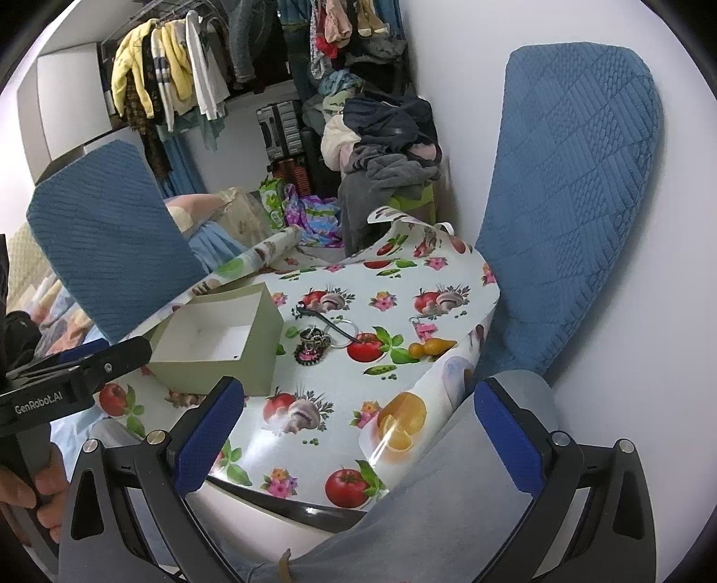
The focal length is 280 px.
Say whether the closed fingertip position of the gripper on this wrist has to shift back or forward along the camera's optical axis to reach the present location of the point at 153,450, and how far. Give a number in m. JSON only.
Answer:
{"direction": "back", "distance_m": 0.072}

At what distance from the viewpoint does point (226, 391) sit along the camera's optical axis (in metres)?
0.10

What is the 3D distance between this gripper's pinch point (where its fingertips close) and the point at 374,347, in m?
0.36

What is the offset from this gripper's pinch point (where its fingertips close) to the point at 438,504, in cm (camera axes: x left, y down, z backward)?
(-7.6, 15.3, -6.5)

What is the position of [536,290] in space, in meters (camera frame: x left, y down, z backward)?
(-0.276, -0.014, -0.356)

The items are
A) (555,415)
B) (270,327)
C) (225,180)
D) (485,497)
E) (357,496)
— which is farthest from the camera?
(225,180)

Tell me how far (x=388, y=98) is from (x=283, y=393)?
1.26 metres

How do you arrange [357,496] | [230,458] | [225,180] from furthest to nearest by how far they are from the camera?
[225,180], [230,458], [357,496]

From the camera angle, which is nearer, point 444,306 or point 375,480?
point 375,480

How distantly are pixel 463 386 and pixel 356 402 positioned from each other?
0.17 m

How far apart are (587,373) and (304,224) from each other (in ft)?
5.03

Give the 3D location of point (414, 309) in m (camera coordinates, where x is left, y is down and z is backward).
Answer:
(-0.116, 0.020, -0.537)

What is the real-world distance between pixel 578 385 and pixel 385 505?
0.35 metres

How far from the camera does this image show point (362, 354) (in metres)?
0.47

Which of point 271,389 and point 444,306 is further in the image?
point 444,306

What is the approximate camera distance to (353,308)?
1.832 feet

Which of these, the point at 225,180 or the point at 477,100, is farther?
the point at 225,180

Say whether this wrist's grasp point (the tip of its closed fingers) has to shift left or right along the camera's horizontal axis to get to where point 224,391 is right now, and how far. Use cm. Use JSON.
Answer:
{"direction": "left", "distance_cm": 5.2}

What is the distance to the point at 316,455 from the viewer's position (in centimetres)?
36.8

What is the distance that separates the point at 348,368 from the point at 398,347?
0.10m

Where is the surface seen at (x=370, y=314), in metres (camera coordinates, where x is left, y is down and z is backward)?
(-0.029, 0.029, -0.542)

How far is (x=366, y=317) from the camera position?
53.7 cm

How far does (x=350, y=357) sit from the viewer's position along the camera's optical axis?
473mm

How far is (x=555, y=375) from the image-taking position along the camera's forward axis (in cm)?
38.7

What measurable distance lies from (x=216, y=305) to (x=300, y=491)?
15.27 inches

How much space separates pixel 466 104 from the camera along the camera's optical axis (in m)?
0.65

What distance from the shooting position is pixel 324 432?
0.39m
